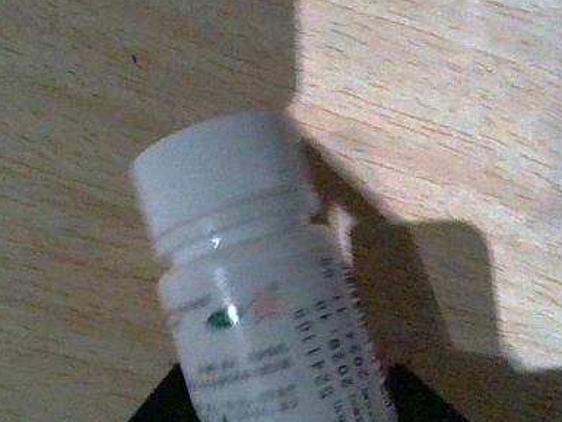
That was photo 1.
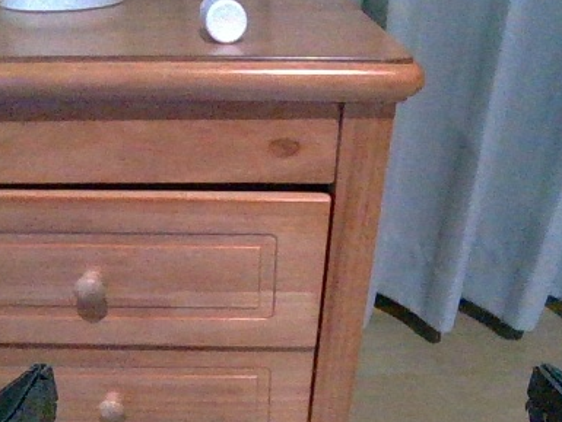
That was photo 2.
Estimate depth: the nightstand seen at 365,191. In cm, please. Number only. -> 44.9
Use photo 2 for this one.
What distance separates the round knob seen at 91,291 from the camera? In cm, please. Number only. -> 45.9
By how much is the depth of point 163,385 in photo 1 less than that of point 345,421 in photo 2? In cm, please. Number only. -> 47.9
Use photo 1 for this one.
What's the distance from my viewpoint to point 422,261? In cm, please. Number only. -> 11.4
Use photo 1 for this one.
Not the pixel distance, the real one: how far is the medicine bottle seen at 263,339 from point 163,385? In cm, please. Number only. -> 2.1
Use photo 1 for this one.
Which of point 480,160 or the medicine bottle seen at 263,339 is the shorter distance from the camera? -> medicine bottle seen at 263,339
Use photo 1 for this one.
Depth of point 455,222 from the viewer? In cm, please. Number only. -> 11.7
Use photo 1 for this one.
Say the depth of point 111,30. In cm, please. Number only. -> 11.0
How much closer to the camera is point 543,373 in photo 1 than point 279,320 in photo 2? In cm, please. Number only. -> 37.7
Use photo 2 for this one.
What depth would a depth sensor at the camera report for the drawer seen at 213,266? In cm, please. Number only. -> 46.1
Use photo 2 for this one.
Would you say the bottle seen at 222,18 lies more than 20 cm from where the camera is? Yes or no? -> Yes.
